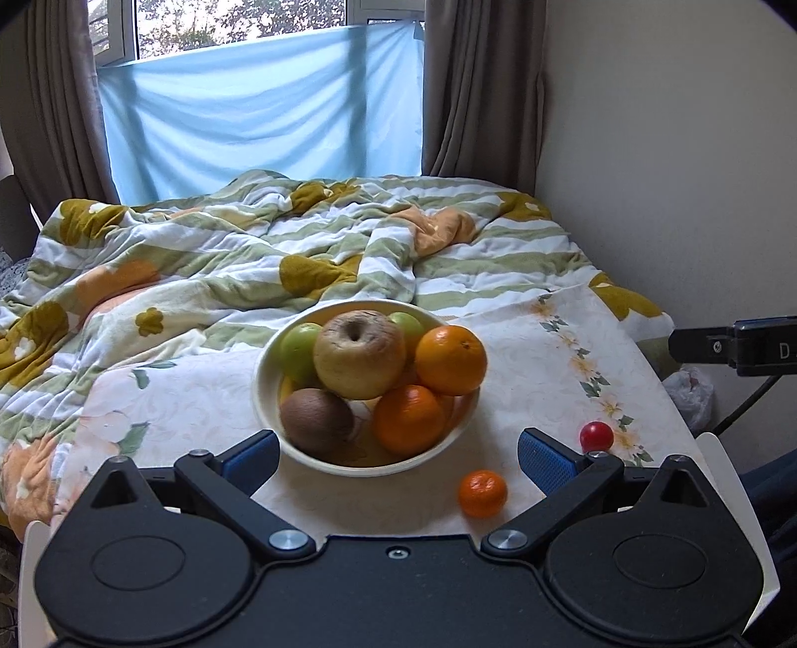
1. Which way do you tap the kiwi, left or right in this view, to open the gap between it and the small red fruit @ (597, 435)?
left
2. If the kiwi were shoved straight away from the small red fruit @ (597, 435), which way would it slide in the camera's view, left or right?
left
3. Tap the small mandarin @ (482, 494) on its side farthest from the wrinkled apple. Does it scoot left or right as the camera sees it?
left
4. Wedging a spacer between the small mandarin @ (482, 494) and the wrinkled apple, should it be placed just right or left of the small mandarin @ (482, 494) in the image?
left
